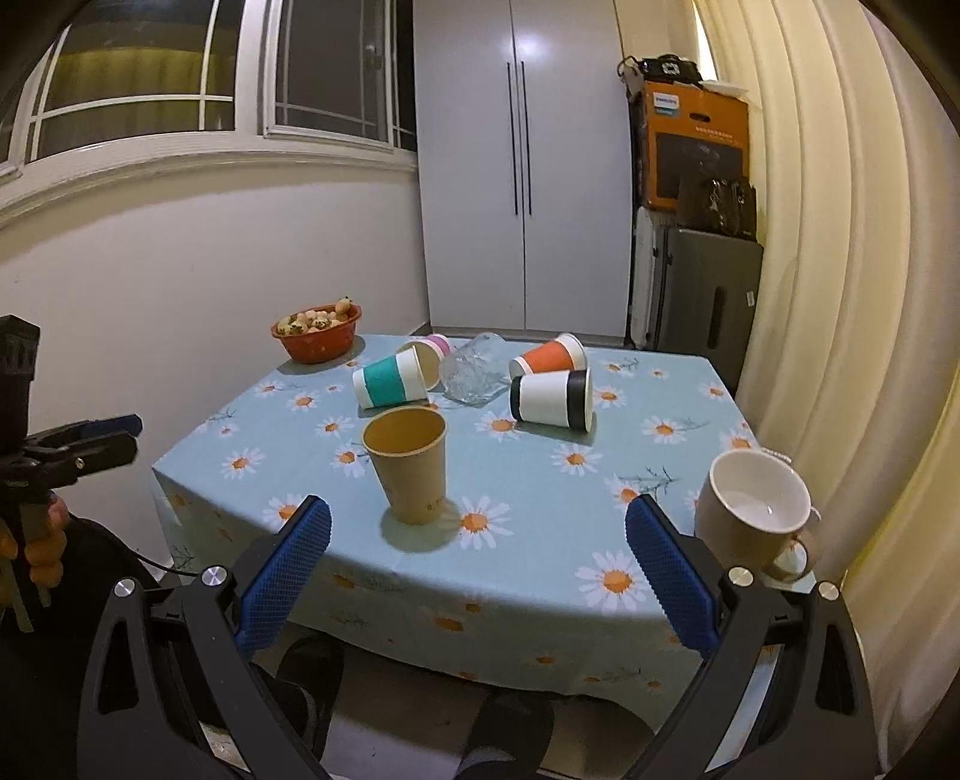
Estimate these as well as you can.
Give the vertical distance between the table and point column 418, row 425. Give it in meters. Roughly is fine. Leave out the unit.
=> 0.07
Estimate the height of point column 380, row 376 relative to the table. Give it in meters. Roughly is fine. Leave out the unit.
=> 0.05
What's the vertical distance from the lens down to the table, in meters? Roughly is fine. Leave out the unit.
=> 0.25
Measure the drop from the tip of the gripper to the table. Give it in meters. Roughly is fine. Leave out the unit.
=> 0.16
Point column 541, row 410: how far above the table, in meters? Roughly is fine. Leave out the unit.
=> 0.03
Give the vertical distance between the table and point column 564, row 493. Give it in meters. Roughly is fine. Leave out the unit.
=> 0.00
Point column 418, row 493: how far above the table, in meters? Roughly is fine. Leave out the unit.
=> 0.04
